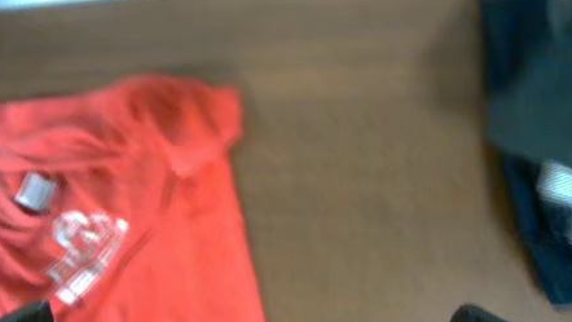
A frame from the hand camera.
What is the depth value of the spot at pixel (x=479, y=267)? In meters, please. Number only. 0.360
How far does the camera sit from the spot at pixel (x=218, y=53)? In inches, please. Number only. 18.7
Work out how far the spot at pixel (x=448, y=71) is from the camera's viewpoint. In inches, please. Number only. 16.4
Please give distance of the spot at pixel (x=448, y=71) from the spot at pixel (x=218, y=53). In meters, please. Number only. 0.242
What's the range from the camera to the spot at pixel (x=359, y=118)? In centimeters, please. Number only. 41.9
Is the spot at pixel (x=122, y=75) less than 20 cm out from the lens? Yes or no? No.
